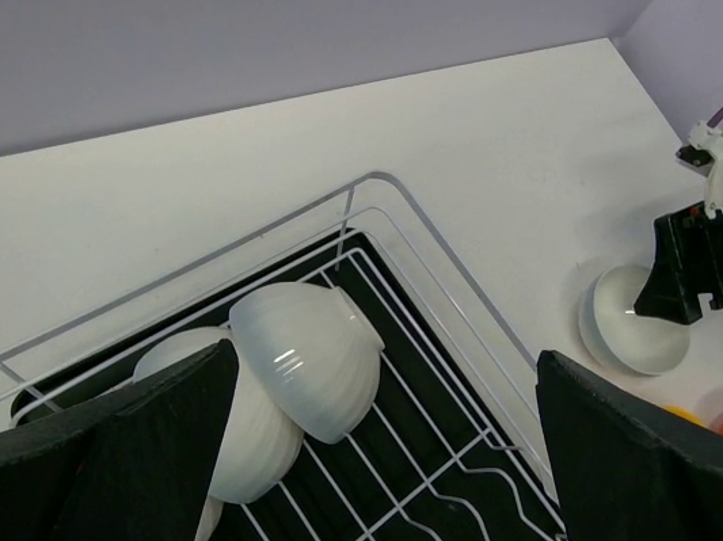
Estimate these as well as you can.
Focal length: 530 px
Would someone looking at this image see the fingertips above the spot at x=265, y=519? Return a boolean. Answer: True.
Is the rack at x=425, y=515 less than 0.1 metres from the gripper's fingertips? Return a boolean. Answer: false
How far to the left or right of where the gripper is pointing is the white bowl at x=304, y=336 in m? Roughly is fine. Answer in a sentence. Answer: It comes to 0.06 metres to the left.
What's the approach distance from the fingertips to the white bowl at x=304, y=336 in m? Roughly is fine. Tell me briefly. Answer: About 0.10 metres along the axis.
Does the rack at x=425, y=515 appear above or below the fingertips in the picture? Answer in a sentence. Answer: In the picture, the rack at x=425, y=515 is below the fingertips.
